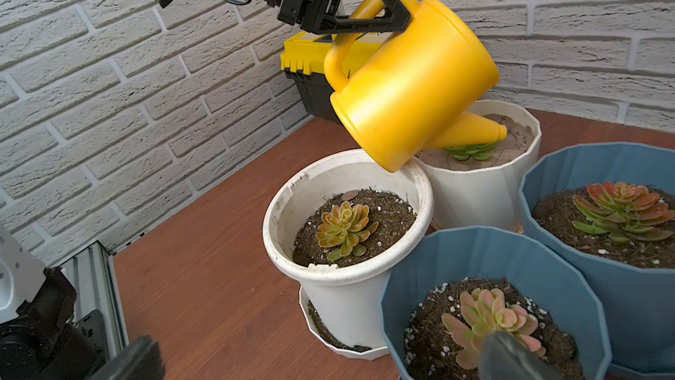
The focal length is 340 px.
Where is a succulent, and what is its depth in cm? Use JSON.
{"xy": [484, 310], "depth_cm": 24.3}
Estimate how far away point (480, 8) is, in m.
0.590
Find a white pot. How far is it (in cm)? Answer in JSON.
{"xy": [345, 291], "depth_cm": 28.4}
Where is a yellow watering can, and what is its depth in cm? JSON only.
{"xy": [401, 104], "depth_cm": 27.7}
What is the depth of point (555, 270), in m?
0.239
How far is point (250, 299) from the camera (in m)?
0.464
